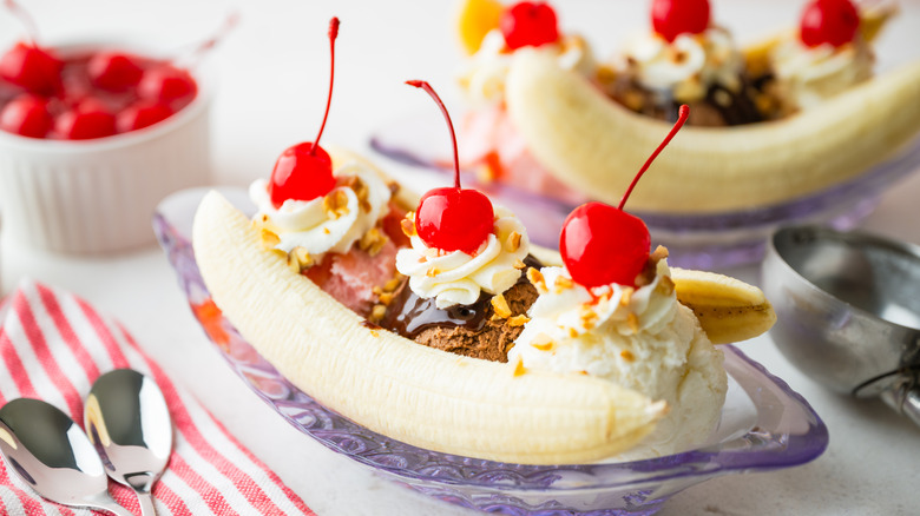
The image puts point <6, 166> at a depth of 48.4 cm.
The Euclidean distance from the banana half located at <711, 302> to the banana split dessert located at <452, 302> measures 7.4 cm.
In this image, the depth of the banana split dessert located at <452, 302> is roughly 37.5 cm.
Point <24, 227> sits 50.5 cm from the camera.
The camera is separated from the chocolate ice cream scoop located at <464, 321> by 37.6 cm.
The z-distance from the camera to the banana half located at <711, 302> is 37.6 cm.
